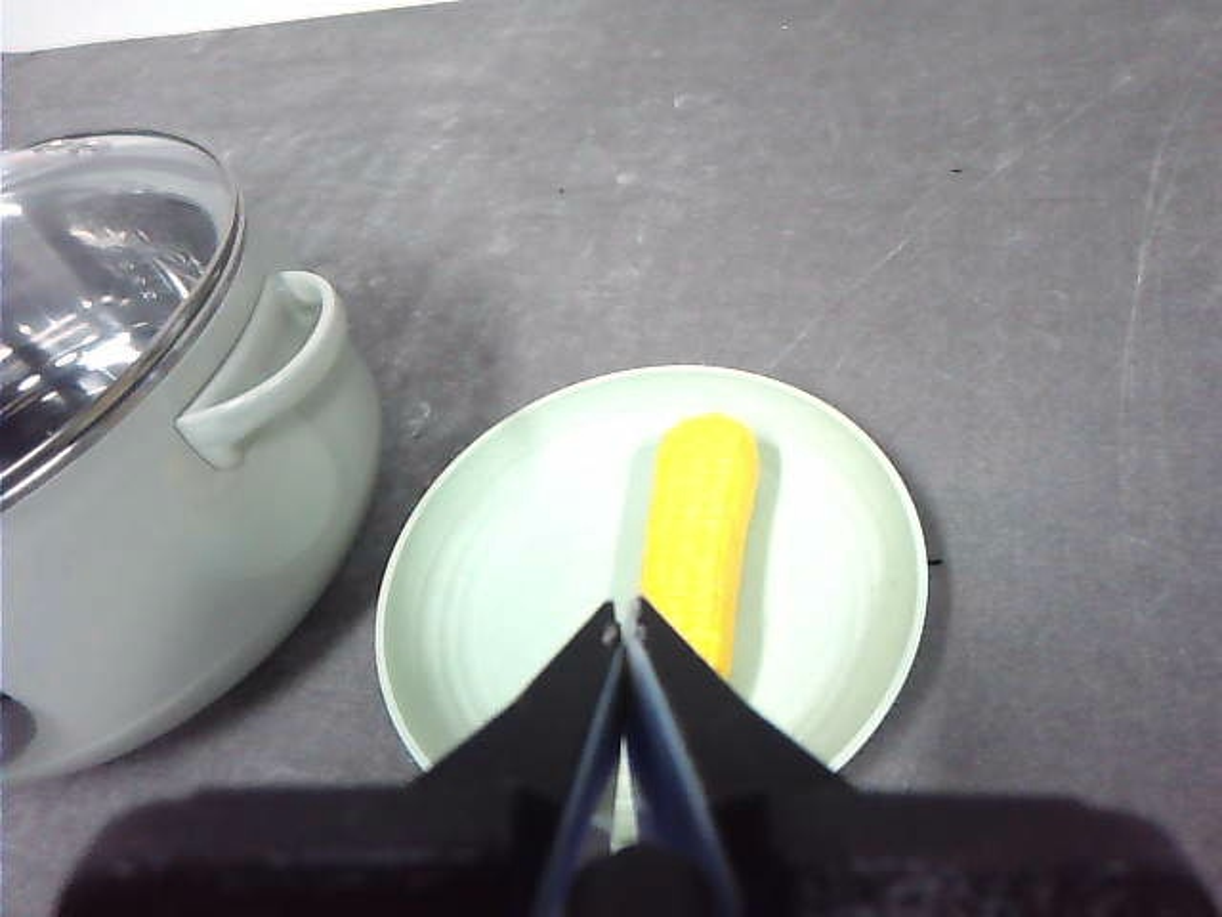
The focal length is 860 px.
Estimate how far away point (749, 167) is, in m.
0.50
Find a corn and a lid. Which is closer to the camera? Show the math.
Corn: pixel (707, 472), depth ≈ 31.5 cm
Lid: pixel (121, 224), depth ≈ 39.0 cm
Comparison: 31.5 < 39.0
Answer: corn
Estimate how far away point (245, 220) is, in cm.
31.0
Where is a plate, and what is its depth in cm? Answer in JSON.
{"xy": [524, 535], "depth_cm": 35.9}
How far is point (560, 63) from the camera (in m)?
0.63
